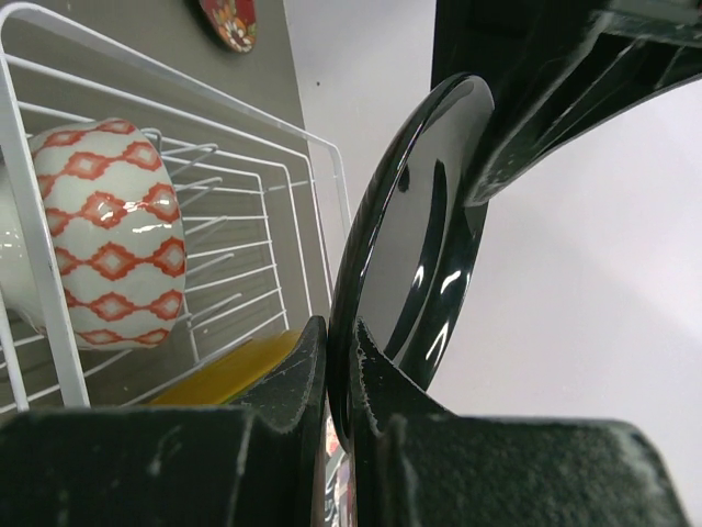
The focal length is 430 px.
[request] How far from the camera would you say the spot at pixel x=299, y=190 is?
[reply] ~0.693 metres
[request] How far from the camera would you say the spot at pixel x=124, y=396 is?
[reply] ~0.306 metres
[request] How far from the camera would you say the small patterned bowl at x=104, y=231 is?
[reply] ~0.167 metres
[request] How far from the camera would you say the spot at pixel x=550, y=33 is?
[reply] ~0.137 metres
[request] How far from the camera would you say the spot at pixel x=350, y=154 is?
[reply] ~0.755 metres
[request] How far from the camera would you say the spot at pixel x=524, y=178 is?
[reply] ~0.689 metres
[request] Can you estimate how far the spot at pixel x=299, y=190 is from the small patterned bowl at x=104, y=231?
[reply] ~0.537 metres
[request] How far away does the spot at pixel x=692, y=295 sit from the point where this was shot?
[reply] ~0.655 metres
